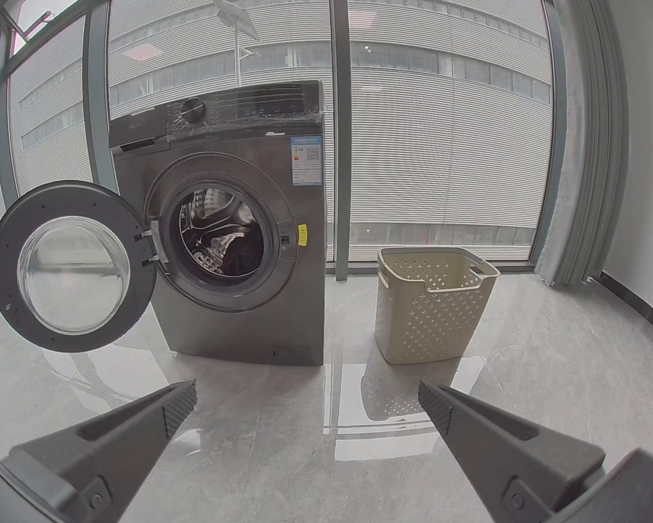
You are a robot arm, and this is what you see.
**So how far away from us is the basket located at [429, 300] in this picture? Use inches. Answer in a sentence.**
The range from the camera to the basket located at [429, 300] is 26.6 inches.

**camera to pixel [333, 366] distance pls
Use inches. Answer in a sentence.**
As far as I can tell, pixel [333, 366] is 31.3 inches from the camera.

**Along the viewing direction, how far away is pixel [173, 368]? Use inches. Answer in a sentence.**
Along the camera's viewing axis, pixel [173, 368] is 28.1 inches out.

